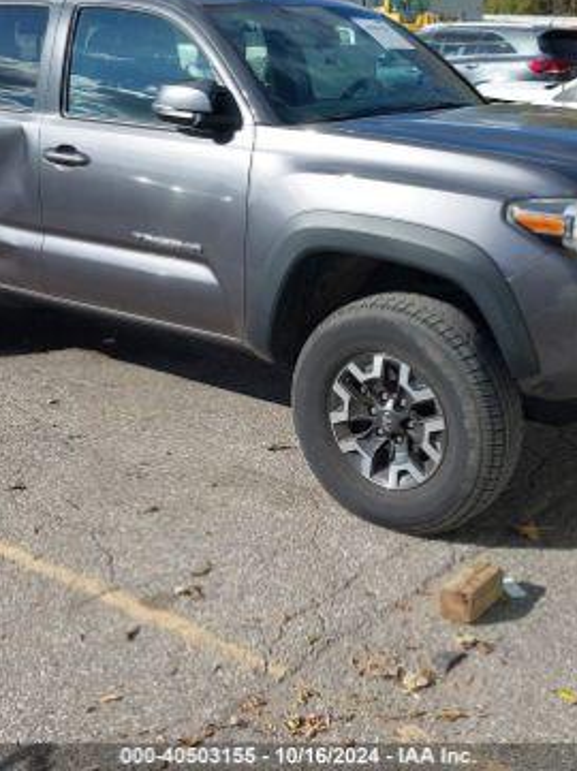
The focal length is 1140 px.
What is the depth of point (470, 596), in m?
3.449
